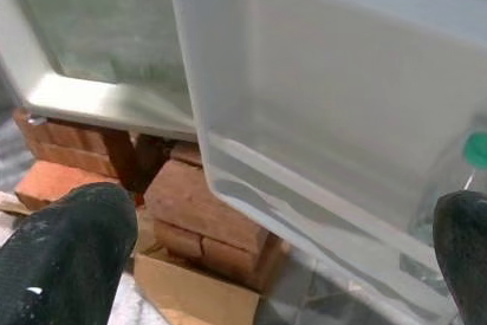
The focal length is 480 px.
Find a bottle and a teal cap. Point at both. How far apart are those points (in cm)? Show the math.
Bottle: pixel (467, 169), depth ~ 42.8 cm
Teal cap: pixel (482, 149), depth ~ 40.0 cm
Difference in the image plane ~ 1.6 cm
Depth difference = 42.8 - 40.0 = 2.8 cm
Total distance = sqrt(difference in the image plane**2 + depth difference**2) = sqrt(1.6**2 + 2.8**2) = 3.2 cm
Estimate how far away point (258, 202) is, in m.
0.618
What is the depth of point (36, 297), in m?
0.061
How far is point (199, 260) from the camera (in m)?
0.877
